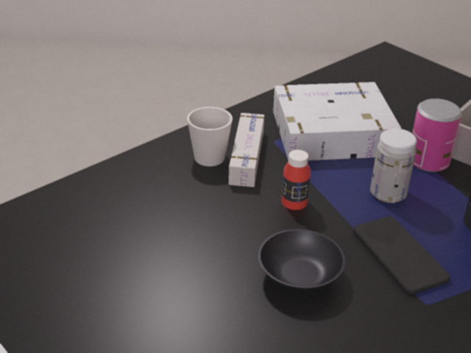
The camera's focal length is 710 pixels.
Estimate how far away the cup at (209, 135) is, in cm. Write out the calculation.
Actual span ≈ 10.5 cm
Endpoints: (209, 107), (209, 165)
Span in the image = 165 − 107 = 58 px
Depth = focal length × actual span / span in the image = 710 × 10.5 / 58 = 128.5 cm
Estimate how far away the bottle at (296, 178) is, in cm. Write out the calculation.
Actual span ≈ 9.9 cm
Endpoints: (294, 209), (298, 150)
Span in the image = √((298 − 294)² + (209 − 150)²) = 59 px
Depth = focal length × actual span / span in the image = 710 × 9.9 / 59 = 119.1 cm
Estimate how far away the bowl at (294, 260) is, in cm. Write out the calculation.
Actual span ≈ 12.2 cm
Endpoints: (259, 260), (344, 260)
Span in the image = 344 − 259 = 85 px
Depth = focal length × actual span / span in the image = 710 × 12.2 / 85 = 101.9 cm
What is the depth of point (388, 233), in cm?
109.0
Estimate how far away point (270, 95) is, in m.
1.452
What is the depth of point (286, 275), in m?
1.016
